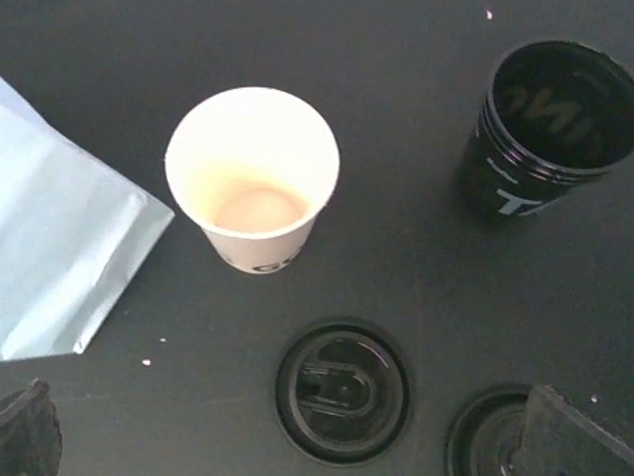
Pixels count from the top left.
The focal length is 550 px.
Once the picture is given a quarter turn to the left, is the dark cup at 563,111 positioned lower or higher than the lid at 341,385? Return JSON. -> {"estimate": "higher"}
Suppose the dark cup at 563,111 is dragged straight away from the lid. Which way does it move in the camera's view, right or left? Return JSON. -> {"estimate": "right"}
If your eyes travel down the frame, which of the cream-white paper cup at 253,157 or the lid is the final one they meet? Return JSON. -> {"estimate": "the lid"}
